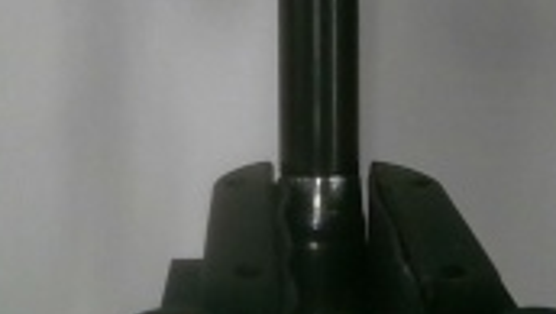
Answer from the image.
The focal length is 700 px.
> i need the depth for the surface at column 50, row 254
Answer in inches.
6.2 in
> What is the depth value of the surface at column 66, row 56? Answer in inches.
6.4 in
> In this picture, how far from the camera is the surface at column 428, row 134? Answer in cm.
17.0 cm
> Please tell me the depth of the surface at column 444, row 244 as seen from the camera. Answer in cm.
8.4 cm
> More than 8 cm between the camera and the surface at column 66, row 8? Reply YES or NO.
YES
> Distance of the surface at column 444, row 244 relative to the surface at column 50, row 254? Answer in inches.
4.1 in
